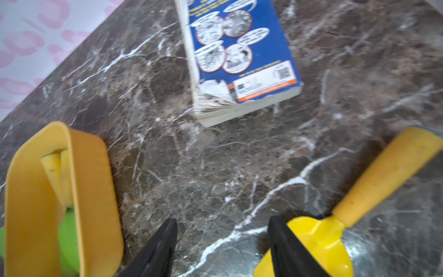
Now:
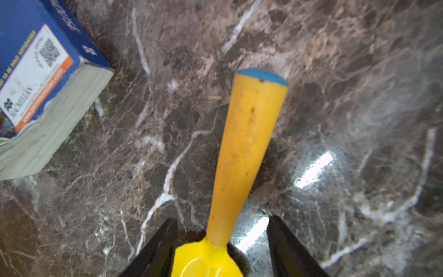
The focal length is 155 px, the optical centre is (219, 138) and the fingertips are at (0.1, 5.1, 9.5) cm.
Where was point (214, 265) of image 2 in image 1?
[324, 243]
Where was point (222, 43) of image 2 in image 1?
[382, 107]
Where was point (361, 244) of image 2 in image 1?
out of view
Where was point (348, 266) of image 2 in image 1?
out of view
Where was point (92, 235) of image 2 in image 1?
[222, 183]
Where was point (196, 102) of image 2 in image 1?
[351, 131]
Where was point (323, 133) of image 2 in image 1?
out of view
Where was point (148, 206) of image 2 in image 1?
[281, 180]
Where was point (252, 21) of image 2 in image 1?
[409, 103]
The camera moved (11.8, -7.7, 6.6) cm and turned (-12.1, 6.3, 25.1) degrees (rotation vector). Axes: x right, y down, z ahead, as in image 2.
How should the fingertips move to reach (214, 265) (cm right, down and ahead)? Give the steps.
Match in image 1: (324, 243)
Lens distortion: small
Corrected for the turn = (324, 243) rotated by (12.1, -6.3, -25.1) degrees = (317, 155)
Disparity in y = 155 − 265 = -110 px
Pixels from centre = 155 − 138 = 17 px
Depth = (focal length × move down − pixels from centre × move ahead) ÷ disparity = (155 × (-7.7) − 17 × 6.6) ÷ (-110) = (-1193.5 − 112.2) ÷ (-110) = -1305.7 ÷ (-110) = 11.9 cm
Right of the camera ≈ -0.4 cm
Down from the camera ≈ 9.0 cm
Offset = (right, down, depth) − fingertips = (-0.4, 9.0, 11.9) − (0.1, 5.1, 9.5) = (-0.5, 3.9, 2.4) cm
Between the fingers? no
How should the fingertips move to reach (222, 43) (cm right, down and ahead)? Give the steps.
Match in image 1: (382, 107)
Lens distortion: small
Corrected for the turn = (382, 107) rotated by (12.1, -6.3, -25.1) degrees = (331, 11)
Disparity in x = 331 − 222 = 109 px
Pixels from centre = 331 − 219 = 112 px
Depth = (focal length × move right − pixels from centre × move ahead) ÷ disparity = (155 × 11.8 − 112 × 6.6) ÷ 109 = (1829 − 739.2) ÷ 109 = 1089.8 ÷ 109 = 10.0 cm
Right of the camera ≈ 0.2 cm
Down from the camera ≈ -5.7 cm
Offset = (right, down, depth) − fingertips = (0.2, -5.7, 10.0) − (0.1, 5.1, 9.5) = (0.1, -10.8, 0.5) cm
Between the fingers? no
